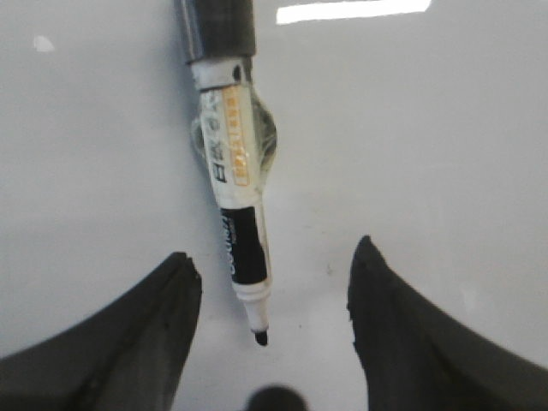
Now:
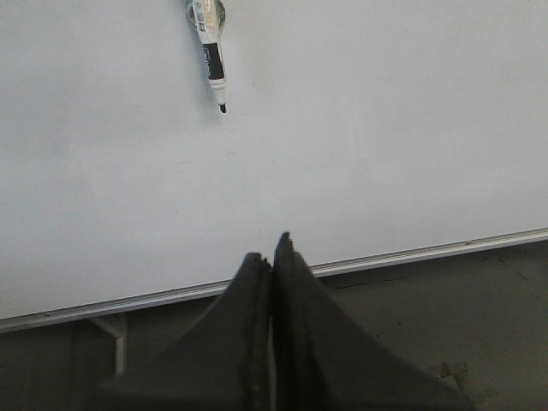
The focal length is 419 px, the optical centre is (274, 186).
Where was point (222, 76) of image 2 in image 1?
[261, 277]
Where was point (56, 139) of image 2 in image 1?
out of view
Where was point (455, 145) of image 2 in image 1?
out of view
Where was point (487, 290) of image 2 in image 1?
out of view
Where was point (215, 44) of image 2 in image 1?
[249, 210]
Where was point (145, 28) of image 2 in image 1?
[105, 166]
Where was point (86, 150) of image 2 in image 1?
out of view
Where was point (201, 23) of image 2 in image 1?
[219, 165]
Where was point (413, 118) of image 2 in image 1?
out of view
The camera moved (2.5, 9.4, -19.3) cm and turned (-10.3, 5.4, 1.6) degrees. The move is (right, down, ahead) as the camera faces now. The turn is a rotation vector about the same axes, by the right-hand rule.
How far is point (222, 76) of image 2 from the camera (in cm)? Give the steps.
Match in image 1: (261, 277)
Lens distortion: small
With the camera's turn undone = (261, 277) rotated by (10.3, -5.4, -1.6) degrees = (223, 201)
Shift in y = 201 - 76 = 125 px
Pixels from centre = 201 - 186 = 15 px
Depth = (focal length · move down - pixels from centre · move ahead) / shift = (419 · 9.4 - 15 · (-19.3)) / 125 = (3938.6 - (-289.5)) / 125 = 4228.1 / 125 = 33.8 cm
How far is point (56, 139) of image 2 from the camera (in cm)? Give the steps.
Match in image 1: out of view, so can't triangulate
Depth ≈ 37.4 cm
